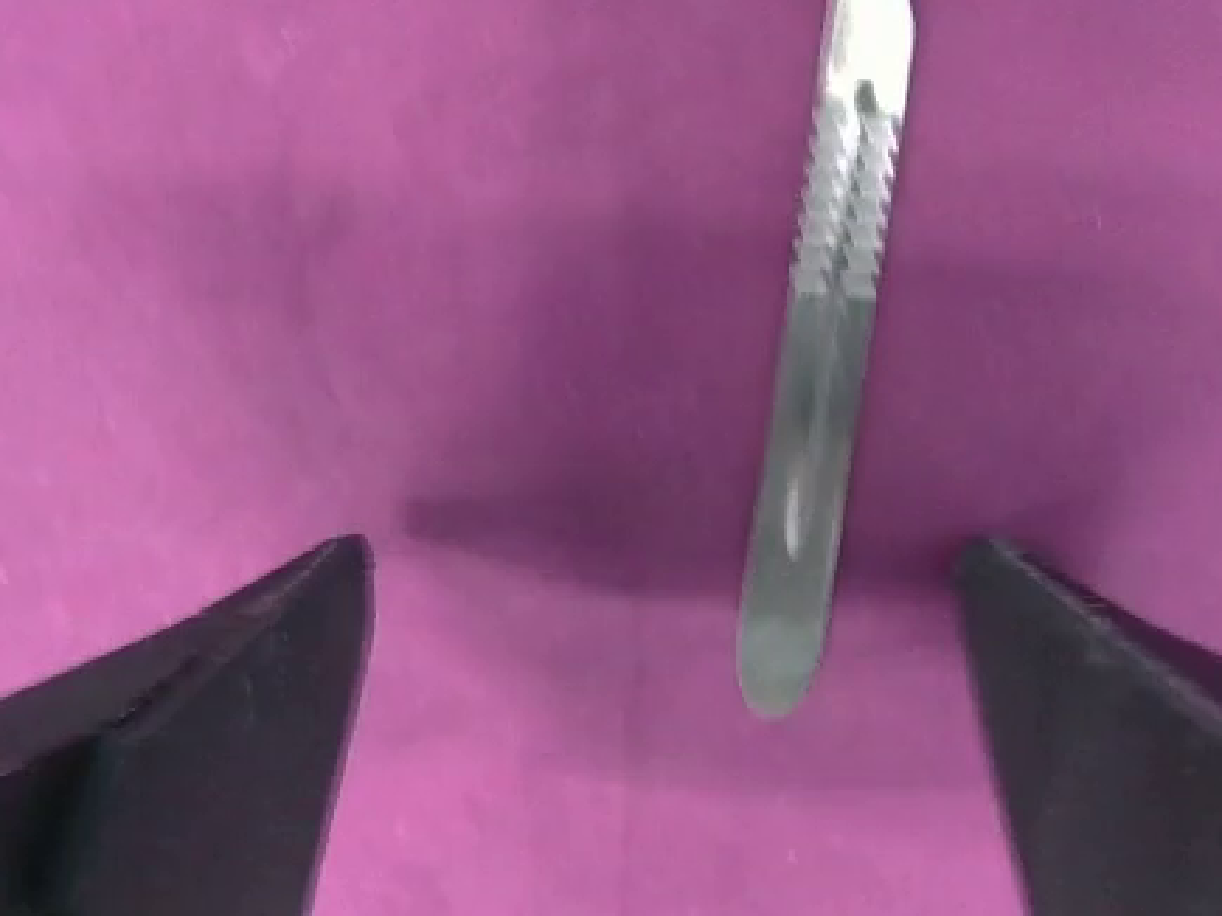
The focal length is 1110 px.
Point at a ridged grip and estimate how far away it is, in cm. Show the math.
Location: (844, 214)
Edge pixels: (832, 295), (865, 86)
Apparent size = √((865 − 832)² + (295 − 86)²) = 212 px
Physical size ≈ 2.4 cm
Depth = focal length × physical size / apparent size = 1110 × 2.4 / 212 = 12.6 cm
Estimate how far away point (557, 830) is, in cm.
19.2
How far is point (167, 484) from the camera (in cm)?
16.2
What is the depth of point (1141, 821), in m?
0.094
